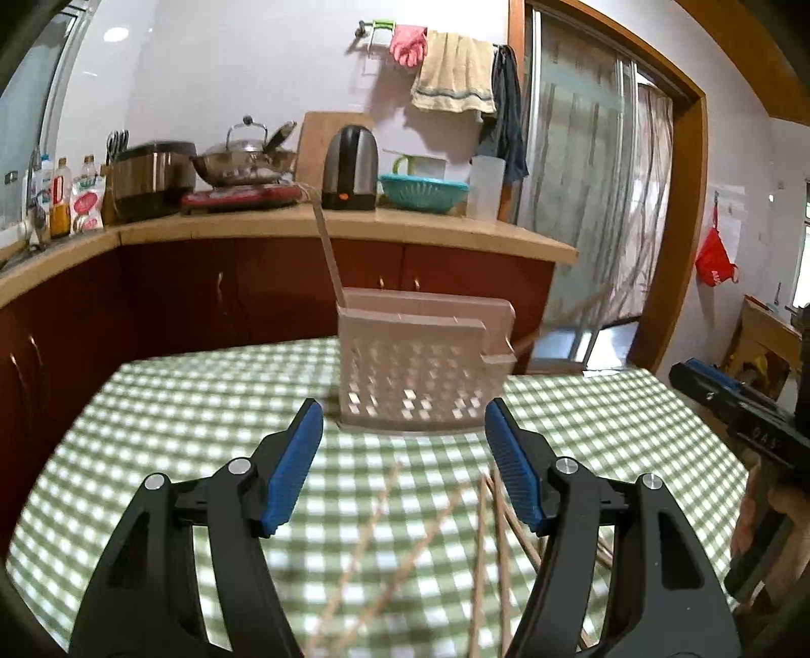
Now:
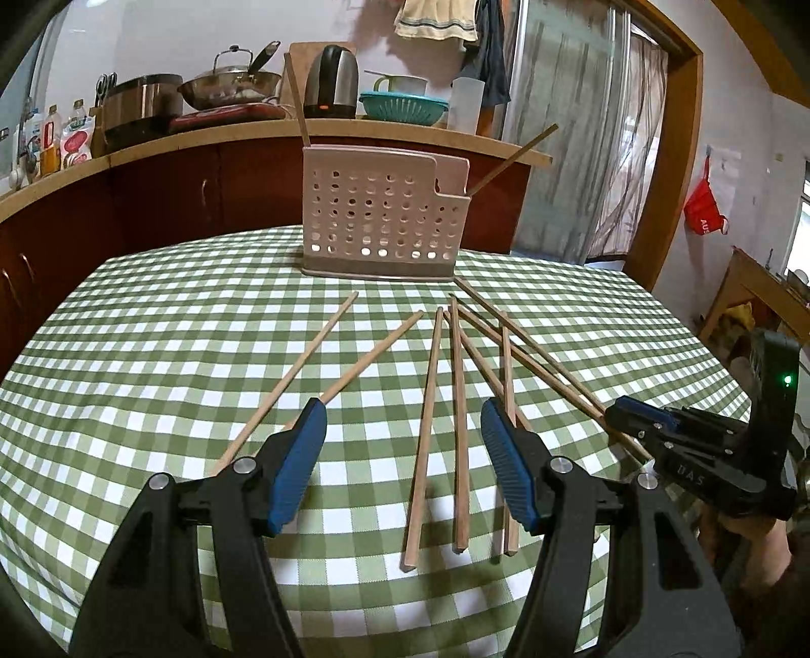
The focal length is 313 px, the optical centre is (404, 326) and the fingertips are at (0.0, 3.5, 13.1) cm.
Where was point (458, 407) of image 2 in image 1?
[503, 586]
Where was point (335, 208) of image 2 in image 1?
[376, 374]
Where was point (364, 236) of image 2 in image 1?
[406, 400]
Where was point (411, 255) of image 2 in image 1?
[453, 415]
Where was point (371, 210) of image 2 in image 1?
[414, 377]
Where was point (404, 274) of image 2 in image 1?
[444, 431]
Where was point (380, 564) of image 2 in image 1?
out of view
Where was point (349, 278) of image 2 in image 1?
[388, 436]
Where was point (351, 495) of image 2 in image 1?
out of view
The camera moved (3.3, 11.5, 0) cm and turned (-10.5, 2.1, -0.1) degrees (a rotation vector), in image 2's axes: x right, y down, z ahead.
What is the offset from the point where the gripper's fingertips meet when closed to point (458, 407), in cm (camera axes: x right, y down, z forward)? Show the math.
In image 1: (503, 586)
Lens distortion: too large to triangulate
Depth by eye: about 20.6 cm
Right of the camera: about 3.7 cm
Down from the camera: about 5.5 cm
From the fingertips = (right, down, depth) - fingertips = (3.7, 5.5, 20.6) - (0.0, 3.5, 13.1) = (3.7, 2.0, 7.5) cm
Between the fingers? no
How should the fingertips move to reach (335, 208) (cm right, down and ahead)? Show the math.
In image 1: (376, 374)
Lens distortion: too large to triangulate
Depth by eye: about 30.4 cm
Right of the camera: about -7.2 cm
Down from the camera: about -12.4 cm
From the fingertips = (right, down, depth) - fingertips = (-7.2, -12.4, 30.4) - (0.0, 3.5, 13.1) = (-7.2, -15.9, 17.3) cm
Between the fingers? no
